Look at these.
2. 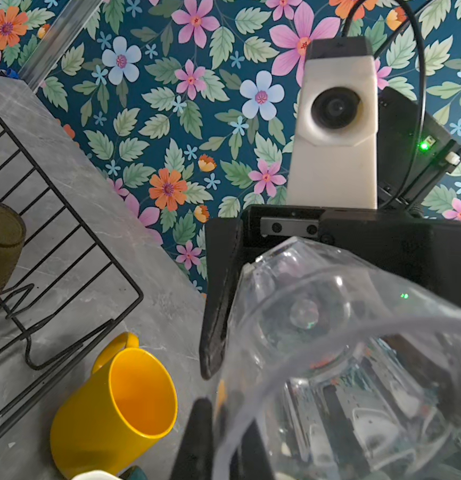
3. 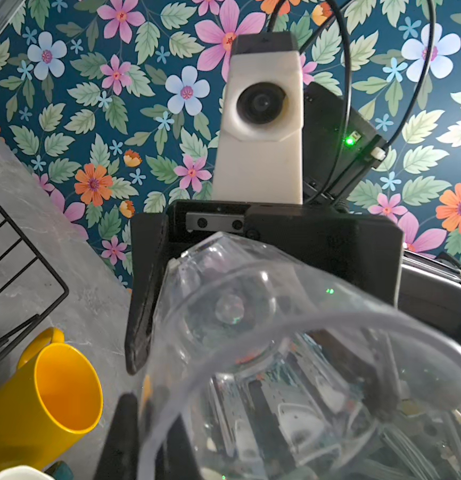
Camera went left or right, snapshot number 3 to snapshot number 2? Left.
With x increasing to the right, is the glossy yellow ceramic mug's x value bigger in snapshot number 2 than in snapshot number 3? Yes.
